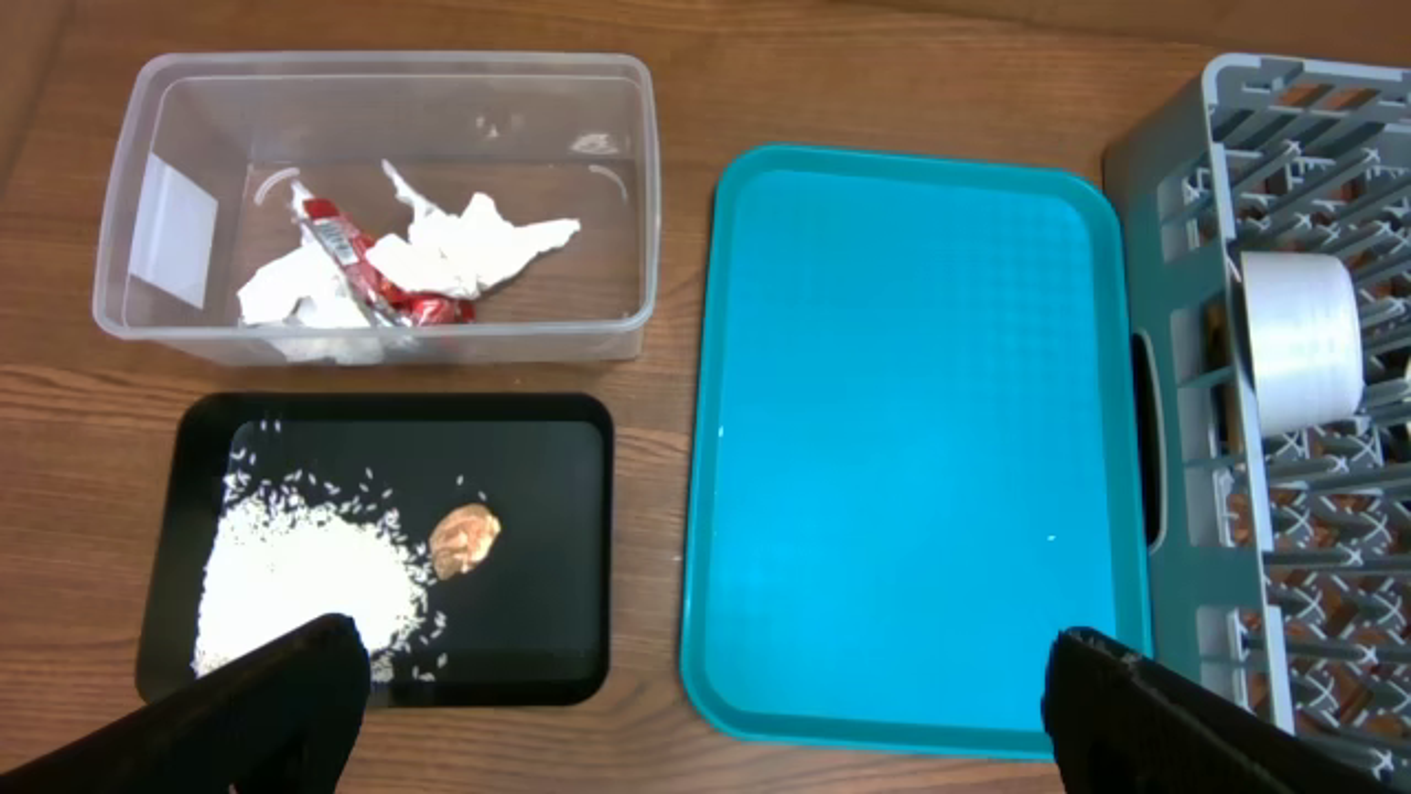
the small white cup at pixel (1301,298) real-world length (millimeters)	98
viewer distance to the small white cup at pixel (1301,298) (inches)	16
